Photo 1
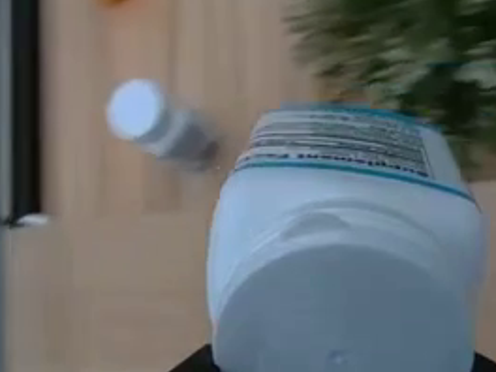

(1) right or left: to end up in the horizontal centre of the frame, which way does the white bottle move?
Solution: left
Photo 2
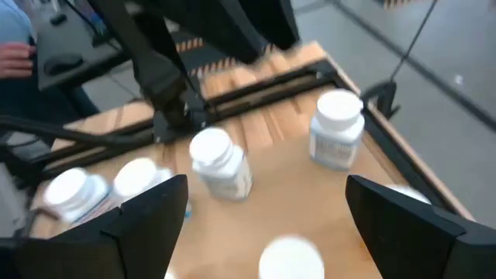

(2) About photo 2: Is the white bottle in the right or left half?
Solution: right
